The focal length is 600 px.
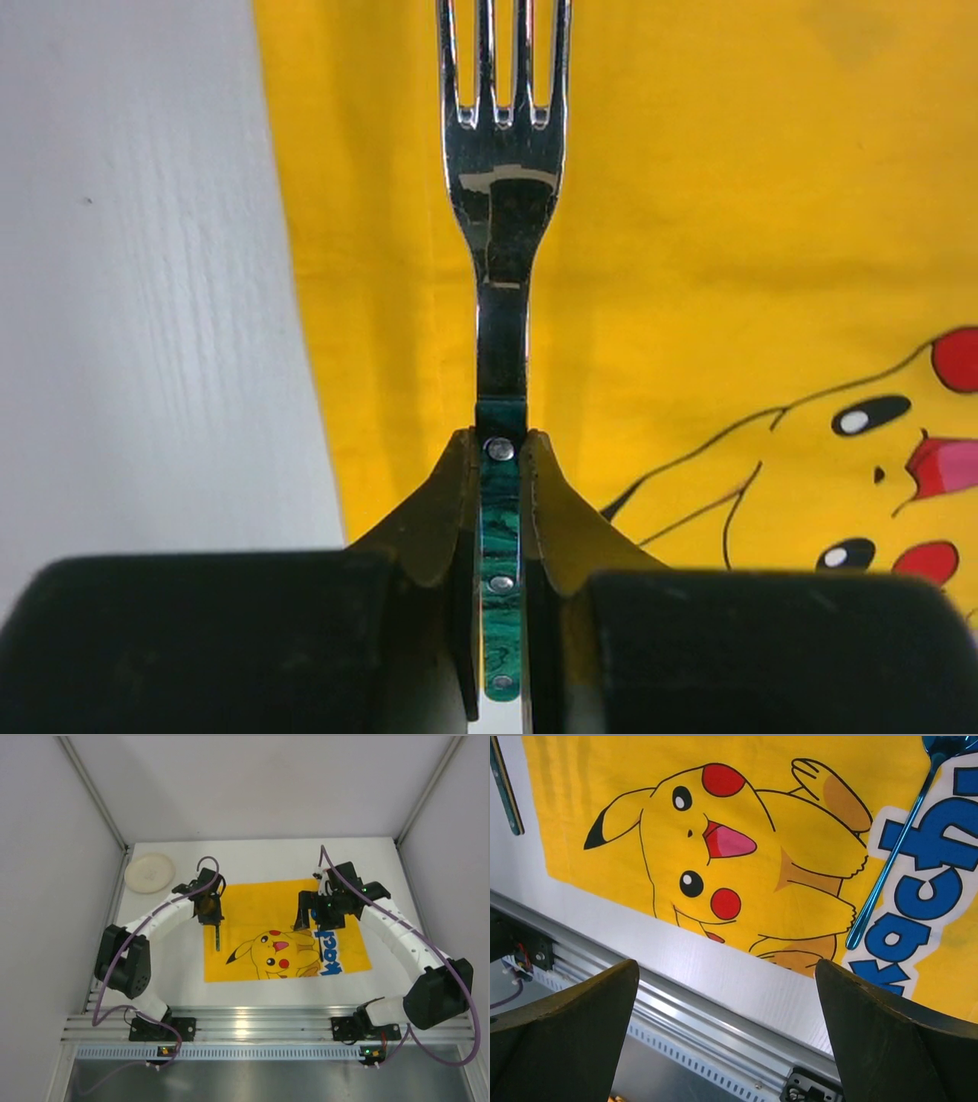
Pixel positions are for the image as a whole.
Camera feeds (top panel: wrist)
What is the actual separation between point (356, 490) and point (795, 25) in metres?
0.214

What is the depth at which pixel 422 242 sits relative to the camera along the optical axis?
0.631ft

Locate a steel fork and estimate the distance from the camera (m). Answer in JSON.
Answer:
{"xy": [500, 230], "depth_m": 0.116}

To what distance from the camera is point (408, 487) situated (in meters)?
0.233

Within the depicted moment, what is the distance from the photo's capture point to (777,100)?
0.605 ft

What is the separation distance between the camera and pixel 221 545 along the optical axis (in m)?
0.237

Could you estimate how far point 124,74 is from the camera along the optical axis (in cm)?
16.5

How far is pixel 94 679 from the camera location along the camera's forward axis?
0.030 m

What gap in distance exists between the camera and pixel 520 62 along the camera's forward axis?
0.105m

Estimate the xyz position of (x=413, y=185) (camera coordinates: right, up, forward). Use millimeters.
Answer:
(-26, 56, 185)

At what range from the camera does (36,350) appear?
196mm

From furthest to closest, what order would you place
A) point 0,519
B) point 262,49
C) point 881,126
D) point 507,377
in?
1. point 0,519
2. point 881,126
3. point 262,49
4. point 507,377

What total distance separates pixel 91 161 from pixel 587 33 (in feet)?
0.490

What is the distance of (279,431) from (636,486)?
0.141m

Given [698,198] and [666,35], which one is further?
[698,198]

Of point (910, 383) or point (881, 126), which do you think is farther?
point (910, 383)

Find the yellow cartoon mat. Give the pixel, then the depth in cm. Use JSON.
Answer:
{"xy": [702, 214], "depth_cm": 19.7}

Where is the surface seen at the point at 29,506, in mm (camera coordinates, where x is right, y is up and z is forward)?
(-175, -52, 221)

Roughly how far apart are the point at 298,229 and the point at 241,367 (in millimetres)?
54
